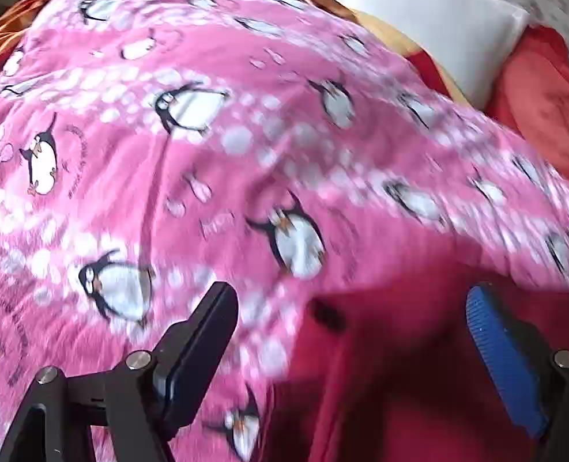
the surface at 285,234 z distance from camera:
214 millimeters
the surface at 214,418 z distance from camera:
196 millimeters
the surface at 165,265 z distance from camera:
201 millimeters
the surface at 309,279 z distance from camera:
217 millimeters
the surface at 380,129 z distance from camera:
305 millimeters
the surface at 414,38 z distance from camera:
535 millimeters
